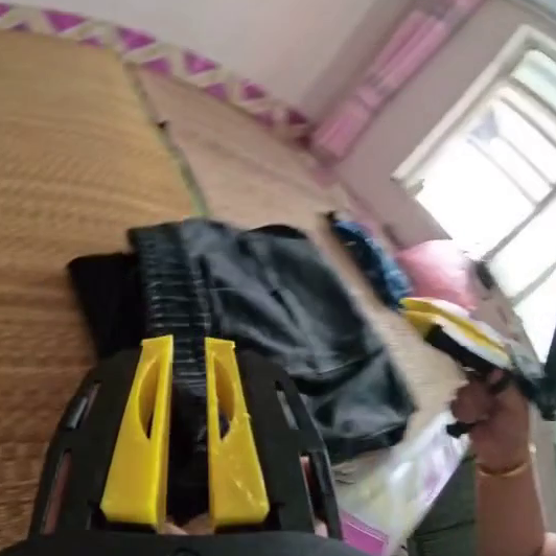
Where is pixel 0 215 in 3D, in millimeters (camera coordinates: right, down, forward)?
(-286, -87, 224)

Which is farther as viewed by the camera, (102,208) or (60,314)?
(102,208)

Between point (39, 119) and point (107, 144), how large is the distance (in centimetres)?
15.6

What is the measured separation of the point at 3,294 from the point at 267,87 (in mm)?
2754

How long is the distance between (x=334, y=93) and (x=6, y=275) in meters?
3.174

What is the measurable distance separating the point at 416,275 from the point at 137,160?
152.5 cm

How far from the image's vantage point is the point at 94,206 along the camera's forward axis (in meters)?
0.333

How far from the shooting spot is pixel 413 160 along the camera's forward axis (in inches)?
94.49

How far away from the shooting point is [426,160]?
2383 millimetres

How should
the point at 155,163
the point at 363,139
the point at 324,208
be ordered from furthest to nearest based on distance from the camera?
the point at 363,139, the point at 324,208, the point at 155,163

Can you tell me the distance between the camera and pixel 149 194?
0.434 m

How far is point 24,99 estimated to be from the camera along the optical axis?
44.1cm

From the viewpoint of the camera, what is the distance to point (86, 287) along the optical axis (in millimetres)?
231

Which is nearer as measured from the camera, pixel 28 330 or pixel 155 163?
pixel 28 330

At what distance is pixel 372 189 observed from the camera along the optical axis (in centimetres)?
257.5

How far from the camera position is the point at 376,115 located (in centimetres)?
254.3

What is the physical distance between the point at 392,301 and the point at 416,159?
6.860 ft

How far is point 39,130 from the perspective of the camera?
38.5 cm

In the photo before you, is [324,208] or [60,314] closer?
[60,314]

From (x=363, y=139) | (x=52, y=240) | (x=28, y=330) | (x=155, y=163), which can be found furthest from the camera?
(x=363, y=139)

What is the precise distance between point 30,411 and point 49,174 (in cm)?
33.7

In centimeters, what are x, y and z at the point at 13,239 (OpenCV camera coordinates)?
(-25.8, -5.4, 21.8)

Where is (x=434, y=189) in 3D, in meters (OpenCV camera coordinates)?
(1.324, -0.761, 2.352)
